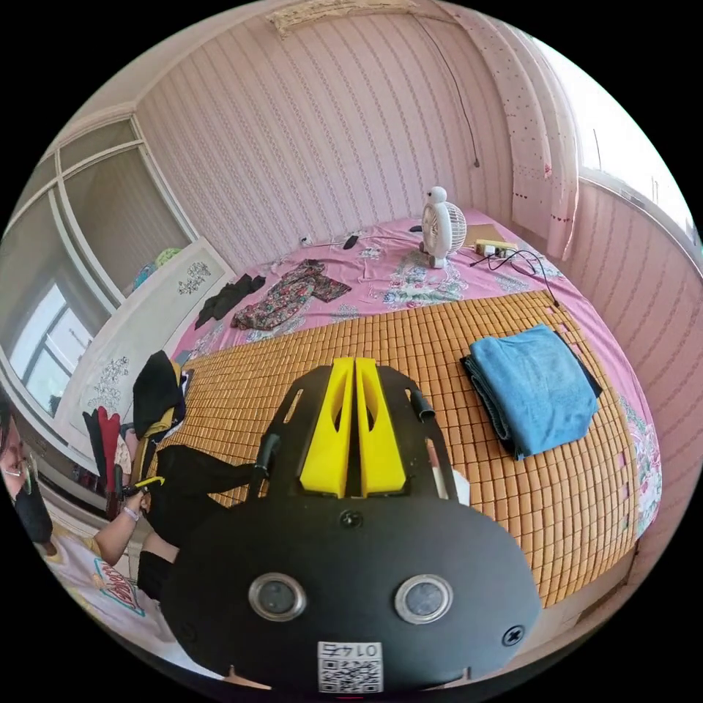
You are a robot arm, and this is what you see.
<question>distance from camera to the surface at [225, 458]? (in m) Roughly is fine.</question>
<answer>approximately 0.46 metres</answer>
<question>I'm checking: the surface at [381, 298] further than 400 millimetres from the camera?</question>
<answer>yes</answer>
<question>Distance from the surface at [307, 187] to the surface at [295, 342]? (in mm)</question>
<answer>approximately 1151 millimetres</answer>
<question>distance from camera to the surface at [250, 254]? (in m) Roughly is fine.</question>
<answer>approximately 1.41 metres</answer>
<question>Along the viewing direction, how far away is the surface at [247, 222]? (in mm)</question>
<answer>approximately 1230 millimetres</answer>
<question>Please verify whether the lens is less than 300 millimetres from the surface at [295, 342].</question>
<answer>no</answer>
